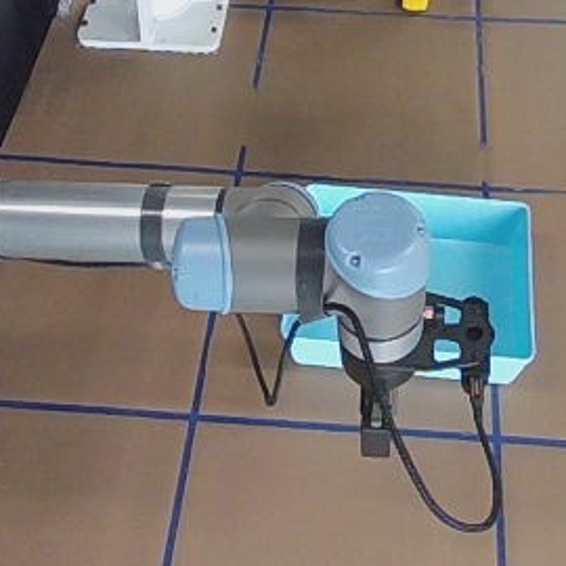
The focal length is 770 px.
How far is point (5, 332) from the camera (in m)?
1.094
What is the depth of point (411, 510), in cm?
95.5
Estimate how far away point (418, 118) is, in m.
1.321
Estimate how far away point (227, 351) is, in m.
1.074
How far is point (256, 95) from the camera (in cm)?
135.3
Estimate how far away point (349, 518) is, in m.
0.951
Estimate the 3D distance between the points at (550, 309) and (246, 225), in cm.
66.6
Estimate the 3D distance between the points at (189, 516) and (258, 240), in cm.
53.7
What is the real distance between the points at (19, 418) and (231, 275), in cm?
61.3
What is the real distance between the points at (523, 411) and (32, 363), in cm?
67.0
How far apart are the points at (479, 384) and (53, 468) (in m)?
0.614
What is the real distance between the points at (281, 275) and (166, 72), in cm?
90.4
